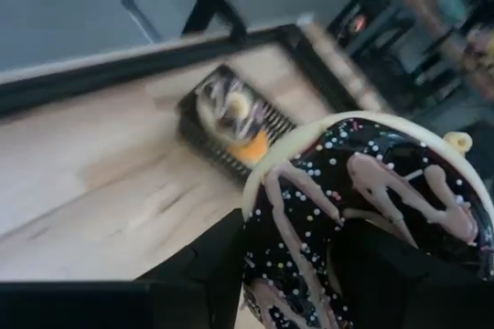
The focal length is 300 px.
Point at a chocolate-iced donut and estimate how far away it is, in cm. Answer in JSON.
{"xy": [359, 167], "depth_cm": 8.0}
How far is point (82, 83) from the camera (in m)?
0.305
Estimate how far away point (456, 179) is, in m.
0.078
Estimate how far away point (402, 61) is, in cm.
244.0
